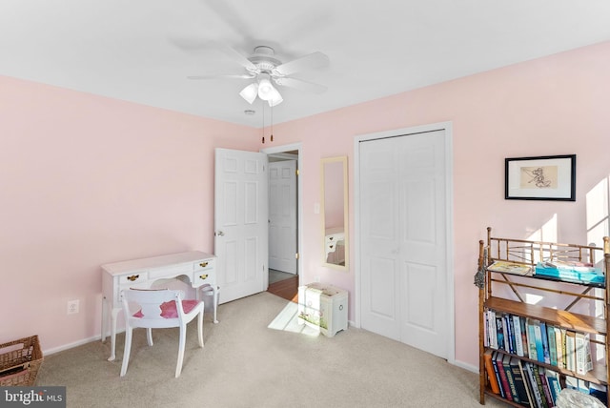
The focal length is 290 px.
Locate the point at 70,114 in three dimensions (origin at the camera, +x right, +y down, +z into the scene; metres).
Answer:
(-2.22, -0.84, 2.77)

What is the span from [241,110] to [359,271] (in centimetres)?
232

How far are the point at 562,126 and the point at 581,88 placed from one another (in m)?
0.26

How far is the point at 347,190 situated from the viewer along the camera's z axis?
3307 millimetres

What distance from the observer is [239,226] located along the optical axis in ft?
13.3

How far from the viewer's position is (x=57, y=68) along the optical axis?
233 centimetres

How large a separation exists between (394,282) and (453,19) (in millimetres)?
2245

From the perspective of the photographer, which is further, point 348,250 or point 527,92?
point 348,250

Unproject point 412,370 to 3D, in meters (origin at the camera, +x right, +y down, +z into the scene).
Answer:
(0.89, 1.38, 2.43)

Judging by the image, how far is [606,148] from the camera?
6.20 ft

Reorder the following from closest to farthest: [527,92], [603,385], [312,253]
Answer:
[603,385] → [527,92] → [312,253]

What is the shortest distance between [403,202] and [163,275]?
2456 millimetres

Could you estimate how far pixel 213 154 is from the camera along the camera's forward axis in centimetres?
387

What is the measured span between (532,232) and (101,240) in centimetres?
381

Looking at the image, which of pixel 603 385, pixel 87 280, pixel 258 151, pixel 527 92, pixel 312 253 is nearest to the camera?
pixel 603 385

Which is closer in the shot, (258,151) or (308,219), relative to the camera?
(308,219)

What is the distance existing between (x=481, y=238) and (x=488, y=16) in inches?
62.2

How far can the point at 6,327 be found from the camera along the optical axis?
2.47m

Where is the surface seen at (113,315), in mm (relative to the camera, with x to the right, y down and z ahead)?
(-1679, 976, 2570)

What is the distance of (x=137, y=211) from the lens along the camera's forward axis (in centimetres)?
320

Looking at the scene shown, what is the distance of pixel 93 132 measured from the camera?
9.54 ft

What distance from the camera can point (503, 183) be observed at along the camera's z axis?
2.28 metres
